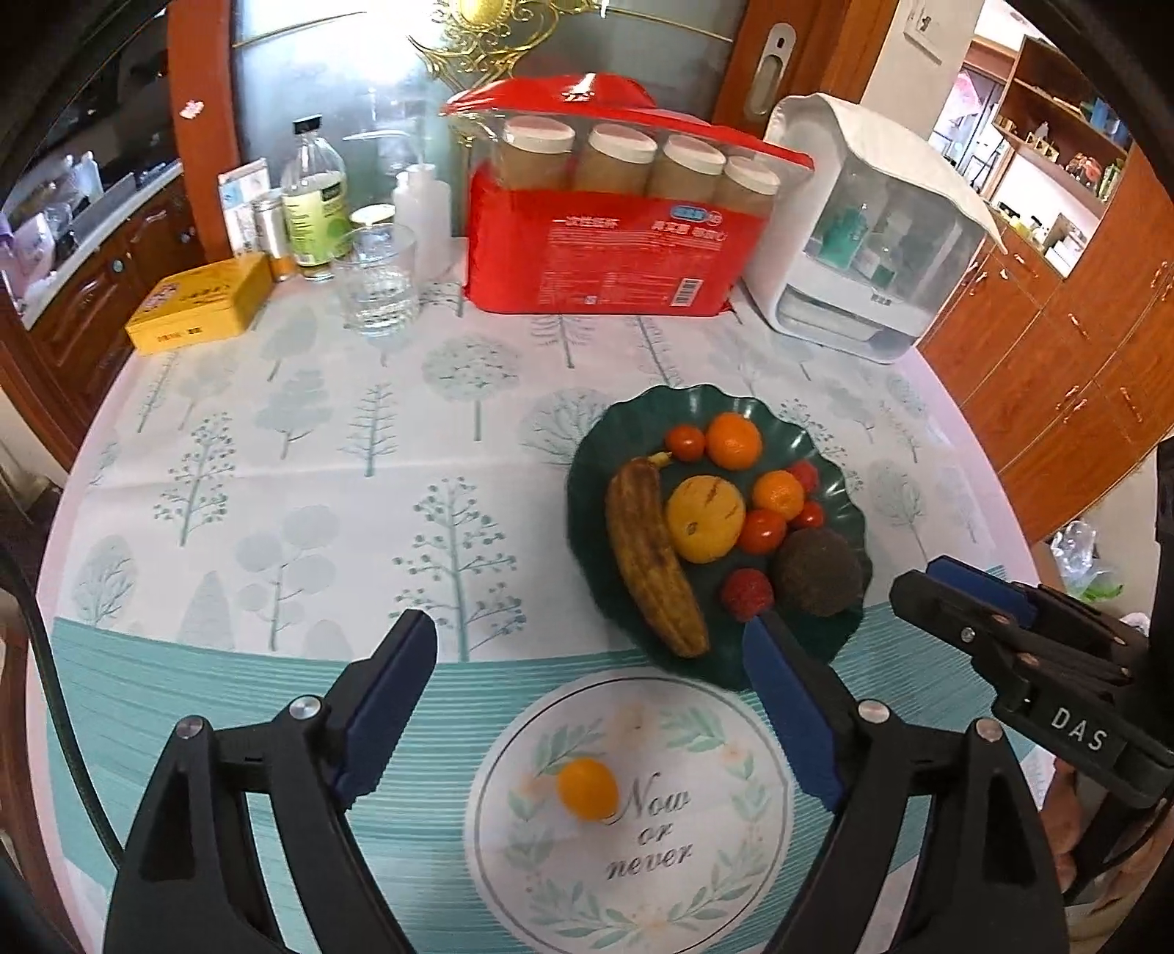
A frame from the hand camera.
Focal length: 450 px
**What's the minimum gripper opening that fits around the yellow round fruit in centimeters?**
Best guess: 5.0 cm.

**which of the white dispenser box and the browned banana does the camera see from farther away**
The white dispenser box is further away.

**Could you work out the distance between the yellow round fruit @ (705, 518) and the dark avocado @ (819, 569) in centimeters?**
The distance is about 8.4 cm.

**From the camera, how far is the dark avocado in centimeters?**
I'd say 25.5 cm.

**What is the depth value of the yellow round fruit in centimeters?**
Close to 26.2 cm.

